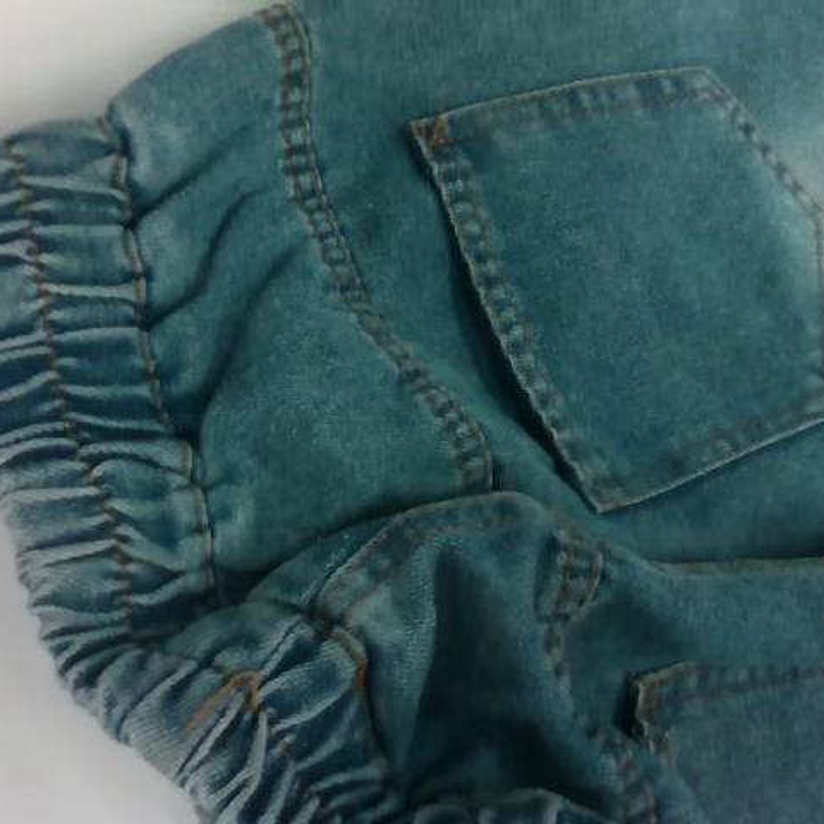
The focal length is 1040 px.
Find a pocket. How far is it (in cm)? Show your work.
Position in the image: (649, 256)
Edge pixels: (584, 82), (737, 458)
Span in pixels = √((737 − 584)² + (458 − 82)²) = 406 px
True span ≈ 11.7 cm
Depth = focal length × true span ÷ span in pixels = 1040 × 11.7 ÷ 406 = 30.0 cm
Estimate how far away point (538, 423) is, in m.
0.27
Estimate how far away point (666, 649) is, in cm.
26.6
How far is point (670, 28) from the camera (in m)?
0.33
